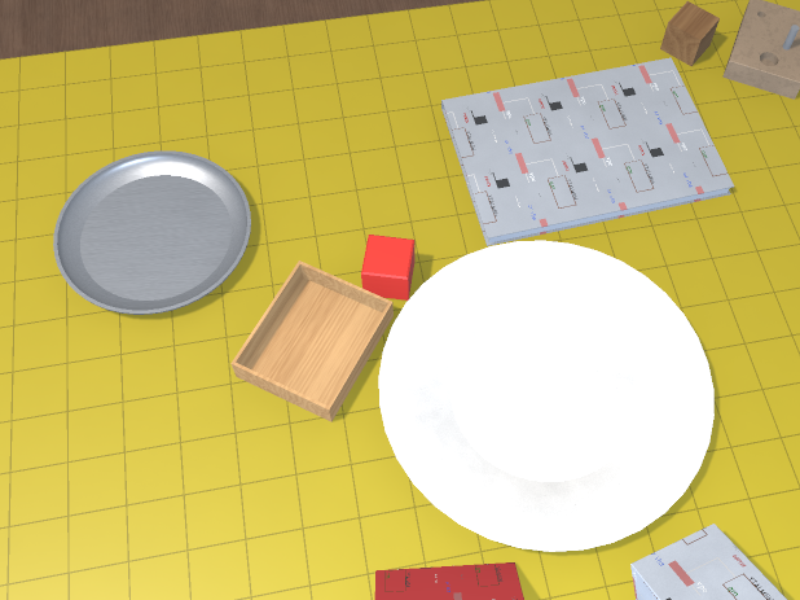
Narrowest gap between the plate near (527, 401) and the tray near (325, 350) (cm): 0.7 cm
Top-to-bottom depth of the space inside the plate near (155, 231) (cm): 0.9 cm
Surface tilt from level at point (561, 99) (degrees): 0 degrees
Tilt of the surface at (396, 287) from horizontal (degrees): 90 degrees
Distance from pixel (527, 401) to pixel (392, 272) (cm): 12.1 cm
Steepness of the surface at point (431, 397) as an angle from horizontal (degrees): 20 degrees
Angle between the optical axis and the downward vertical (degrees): 29 degrees
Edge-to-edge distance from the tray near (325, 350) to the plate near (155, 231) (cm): 3.9 cm
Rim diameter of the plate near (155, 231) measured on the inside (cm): 12.9 cm
